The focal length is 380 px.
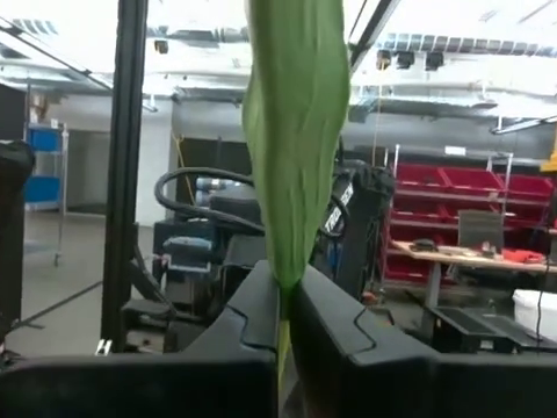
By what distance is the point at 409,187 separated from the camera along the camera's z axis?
3901 mm

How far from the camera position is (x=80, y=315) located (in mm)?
2872

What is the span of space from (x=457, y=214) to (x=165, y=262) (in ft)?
9.421

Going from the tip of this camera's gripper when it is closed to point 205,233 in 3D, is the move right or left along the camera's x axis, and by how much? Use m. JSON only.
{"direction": "left", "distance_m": 0.498}

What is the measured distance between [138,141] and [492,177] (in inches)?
163.57

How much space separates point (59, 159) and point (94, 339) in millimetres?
2227

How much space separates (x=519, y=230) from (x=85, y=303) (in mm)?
4149

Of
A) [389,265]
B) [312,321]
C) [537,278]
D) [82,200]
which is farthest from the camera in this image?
[82,200]

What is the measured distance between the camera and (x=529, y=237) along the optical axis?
377.3 cm

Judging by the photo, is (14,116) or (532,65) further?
(532,65)

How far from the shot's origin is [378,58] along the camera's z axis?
167.40 inches

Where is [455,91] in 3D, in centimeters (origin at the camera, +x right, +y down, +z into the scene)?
(192.6, -129.0, 425.8)

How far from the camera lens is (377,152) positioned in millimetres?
4325

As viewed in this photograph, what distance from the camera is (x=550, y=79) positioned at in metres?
4.092

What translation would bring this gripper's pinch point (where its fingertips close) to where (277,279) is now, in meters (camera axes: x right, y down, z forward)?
(-0.002, -0.002, -0.020)

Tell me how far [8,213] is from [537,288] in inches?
142.64

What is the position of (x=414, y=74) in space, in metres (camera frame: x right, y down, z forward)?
(1.487, -1.474, 4.245)

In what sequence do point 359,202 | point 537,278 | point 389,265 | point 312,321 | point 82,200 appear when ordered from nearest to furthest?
point 312,321
point 359,202
point 537,278
point 389,265
point 82,200

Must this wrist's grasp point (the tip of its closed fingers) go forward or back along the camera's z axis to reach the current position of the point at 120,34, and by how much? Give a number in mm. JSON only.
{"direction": "forward", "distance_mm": 417}

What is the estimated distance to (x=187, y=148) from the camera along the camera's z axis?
15.062 ft

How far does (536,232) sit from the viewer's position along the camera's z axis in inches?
149.57

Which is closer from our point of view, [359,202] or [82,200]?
[359,202]

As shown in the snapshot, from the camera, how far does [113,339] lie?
55.6 centimetres

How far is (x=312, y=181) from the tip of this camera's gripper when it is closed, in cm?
3.6

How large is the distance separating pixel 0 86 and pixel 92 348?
176.4 centimetres

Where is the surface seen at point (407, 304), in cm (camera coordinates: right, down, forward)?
(120.7, 90.2, 362.1)
